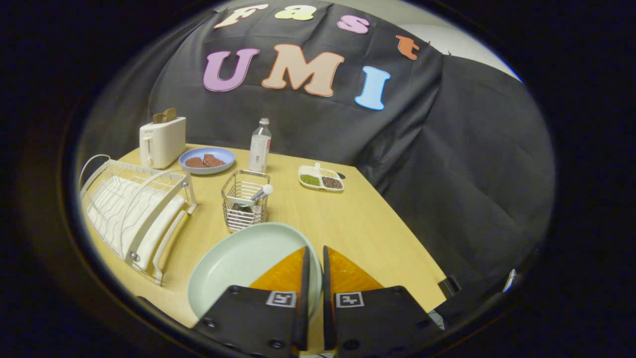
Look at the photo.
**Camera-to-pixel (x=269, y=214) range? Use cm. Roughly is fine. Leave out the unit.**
37

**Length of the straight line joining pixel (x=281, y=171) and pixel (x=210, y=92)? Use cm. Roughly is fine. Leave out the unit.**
64

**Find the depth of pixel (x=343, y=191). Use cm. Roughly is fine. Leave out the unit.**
56

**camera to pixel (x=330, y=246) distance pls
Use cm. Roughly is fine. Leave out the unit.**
33

